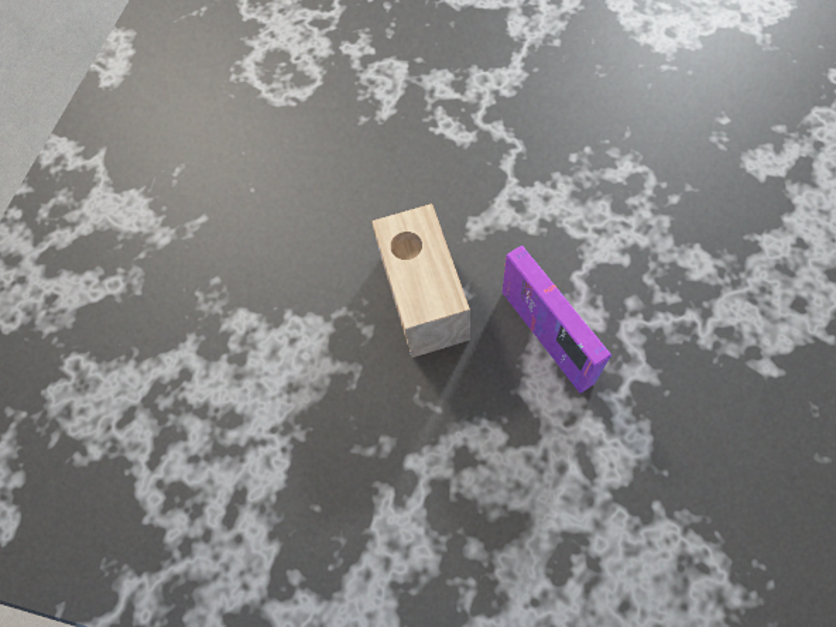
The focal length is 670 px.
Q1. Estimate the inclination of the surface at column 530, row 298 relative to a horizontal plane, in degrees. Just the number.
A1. 89

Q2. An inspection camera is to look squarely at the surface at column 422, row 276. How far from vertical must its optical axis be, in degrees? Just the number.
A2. 0

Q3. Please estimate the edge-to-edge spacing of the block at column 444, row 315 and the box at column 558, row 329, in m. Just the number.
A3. 0.028

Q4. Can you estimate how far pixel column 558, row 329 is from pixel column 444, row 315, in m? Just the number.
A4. 0.061

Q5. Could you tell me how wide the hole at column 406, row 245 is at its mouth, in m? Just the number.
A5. 0.018

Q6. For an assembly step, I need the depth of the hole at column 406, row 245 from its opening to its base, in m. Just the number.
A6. 0.010

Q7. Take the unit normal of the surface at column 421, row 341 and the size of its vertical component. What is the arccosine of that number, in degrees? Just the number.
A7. 90

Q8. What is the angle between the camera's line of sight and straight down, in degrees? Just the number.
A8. 23

